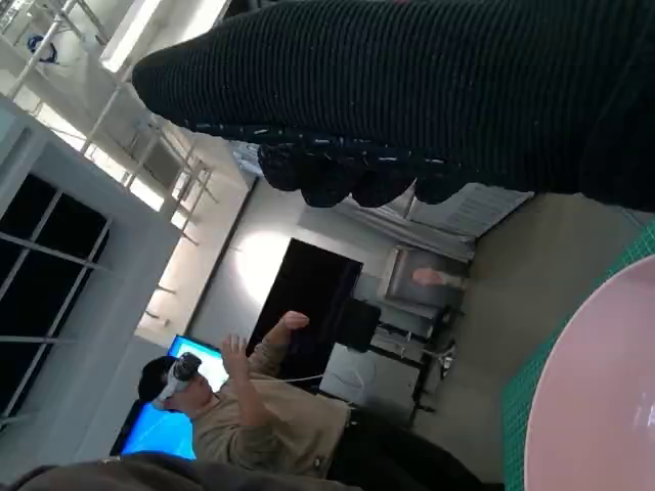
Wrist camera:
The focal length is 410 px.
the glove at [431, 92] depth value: 77 mm
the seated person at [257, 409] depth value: 1089 mm
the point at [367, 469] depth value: 1095 mm
